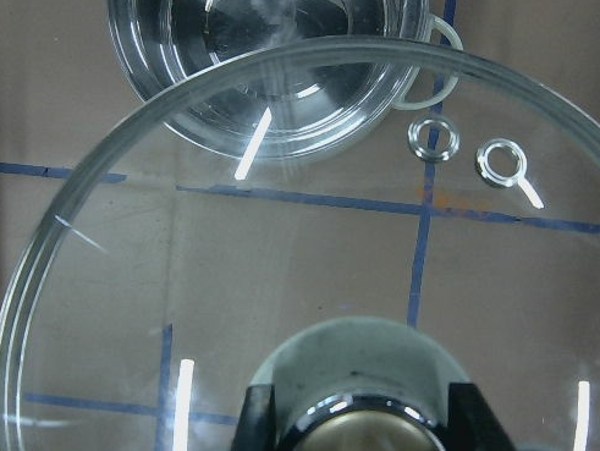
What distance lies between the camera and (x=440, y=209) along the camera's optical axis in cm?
53.6

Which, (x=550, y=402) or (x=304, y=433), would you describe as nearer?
(x=304, y=433)

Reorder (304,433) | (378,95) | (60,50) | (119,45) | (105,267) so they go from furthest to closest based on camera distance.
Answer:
(60,50)
(105,267)
(378,95)
(119,45)
(304,433)

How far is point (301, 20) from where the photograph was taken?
0.500 m

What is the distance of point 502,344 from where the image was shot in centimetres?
53.8

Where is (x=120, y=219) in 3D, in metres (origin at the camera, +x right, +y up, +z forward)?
(-0.157, 0.005, 0.502)

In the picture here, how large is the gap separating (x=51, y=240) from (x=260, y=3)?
0.367 meters

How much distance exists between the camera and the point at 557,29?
527 millimetres

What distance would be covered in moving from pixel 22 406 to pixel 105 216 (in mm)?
324

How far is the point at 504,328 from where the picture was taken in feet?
1.766

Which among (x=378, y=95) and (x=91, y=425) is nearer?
(x=378, y=95)

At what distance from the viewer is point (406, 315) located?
557 mm

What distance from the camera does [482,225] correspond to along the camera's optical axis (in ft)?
1.760

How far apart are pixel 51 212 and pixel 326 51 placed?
0.361ft

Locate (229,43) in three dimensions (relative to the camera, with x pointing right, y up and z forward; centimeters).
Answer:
(-6.3, 16.3, 50.6)

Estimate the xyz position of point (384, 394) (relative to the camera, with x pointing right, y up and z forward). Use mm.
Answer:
(20, -40, 137)

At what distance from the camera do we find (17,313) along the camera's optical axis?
0.197 meters

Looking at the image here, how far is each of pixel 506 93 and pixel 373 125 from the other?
271mm

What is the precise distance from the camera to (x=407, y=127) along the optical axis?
0.496m

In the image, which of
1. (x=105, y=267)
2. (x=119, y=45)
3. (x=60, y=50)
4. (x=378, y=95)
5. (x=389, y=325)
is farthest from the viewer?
(x=60, y=50)

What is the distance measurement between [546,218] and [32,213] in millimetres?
503

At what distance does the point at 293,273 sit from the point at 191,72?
0.647 ft

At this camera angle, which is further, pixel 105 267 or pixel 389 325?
pixel 105 267
